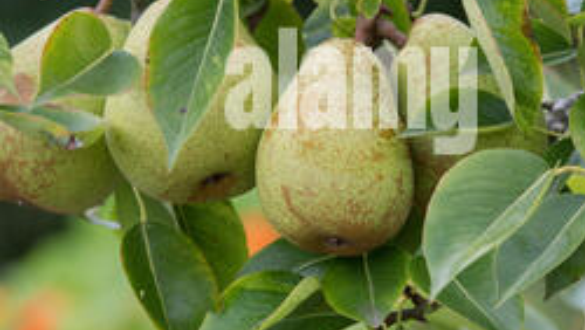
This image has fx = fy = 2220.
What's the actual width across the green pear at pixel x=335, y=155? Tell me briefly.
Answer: About 62 millimetres across.
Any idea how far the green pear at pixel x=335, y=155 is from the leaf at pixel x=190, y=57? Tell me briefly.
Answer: 71 millimetres
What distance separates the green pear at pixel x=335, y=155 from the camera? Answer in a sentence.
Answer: I'd estimate 897 millimetres.
